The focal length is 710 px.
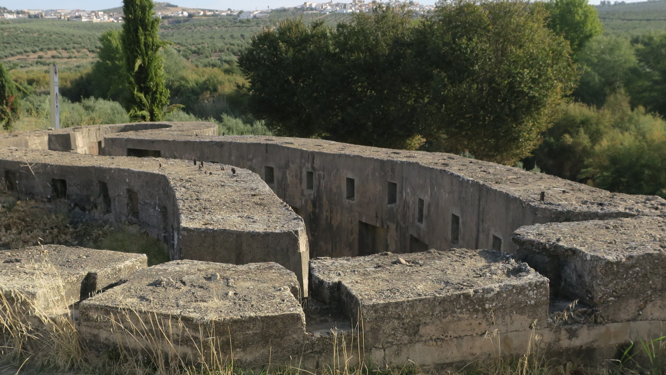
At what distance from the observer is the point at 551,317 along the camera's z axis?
4.74 meters

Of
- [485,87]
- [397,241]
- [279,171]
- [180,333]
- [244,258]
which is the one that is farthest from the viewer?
[485,87]

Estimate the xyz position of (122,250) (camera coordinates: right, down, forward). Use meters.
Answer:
(-2.74, 0.82, 9.37)

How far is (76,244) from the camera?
9.86m

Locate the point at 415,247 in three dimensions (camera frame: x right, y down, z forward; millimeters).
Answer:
(1173, 852, 10137)

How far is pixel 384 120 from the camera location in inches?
848

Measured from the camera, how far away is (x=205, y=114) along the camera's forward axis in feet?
104

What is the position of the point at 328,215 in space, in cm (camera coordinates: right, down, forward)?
(-7, 48, 1191)

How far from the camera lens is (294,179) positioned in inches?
490

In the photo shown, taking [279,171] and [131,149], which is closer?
[279,171]

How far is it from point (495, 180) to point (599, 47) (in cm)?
3064

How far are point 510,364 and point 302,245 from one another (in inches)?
88.8

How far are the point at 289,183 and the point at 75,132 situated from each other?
569 cm

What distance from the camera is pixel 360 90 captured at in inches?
861

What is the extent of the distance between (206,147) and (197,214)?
7.26 metres

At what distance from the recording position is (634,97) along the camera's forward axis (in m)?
32.5

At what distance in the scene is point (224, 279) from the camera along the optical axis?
15.8 ft

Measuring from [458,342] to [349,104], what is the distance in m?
17.8

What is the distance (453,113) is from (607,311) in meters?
15.2

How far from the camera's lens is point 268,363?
4.33 meters

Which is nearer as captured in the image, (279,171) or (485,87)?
(279,171)

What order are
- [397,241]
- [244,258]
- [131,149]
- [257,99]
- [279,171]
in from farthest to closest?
[257,99] > [131,149] > [279,171] > [397,241] > [244,258]

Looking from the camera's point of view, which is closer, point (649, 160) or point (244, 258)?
point (244, 258)
